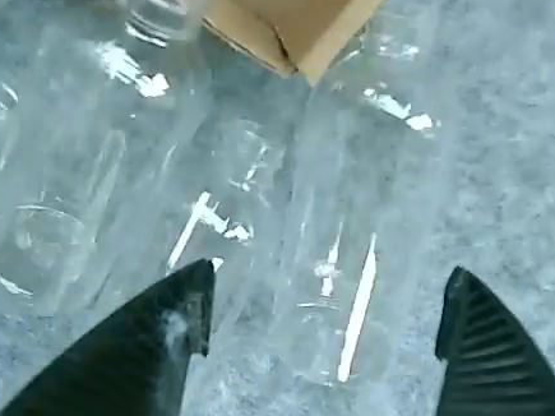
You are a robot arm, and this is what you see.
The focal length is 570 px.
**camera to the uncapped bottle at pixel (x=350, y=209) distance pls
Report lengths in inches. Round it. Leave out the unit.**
8

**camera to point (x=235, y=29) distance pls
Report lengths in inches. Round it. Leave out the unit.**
5

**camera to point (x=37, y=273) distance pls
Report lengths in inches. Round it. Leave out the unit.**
8

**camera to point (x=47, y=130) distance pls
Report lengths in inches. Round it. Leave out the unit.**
7

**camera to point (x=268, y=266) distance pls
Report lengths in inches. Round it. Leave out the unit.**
8

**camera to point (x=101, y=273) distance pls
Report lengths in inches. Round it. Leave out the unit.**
8

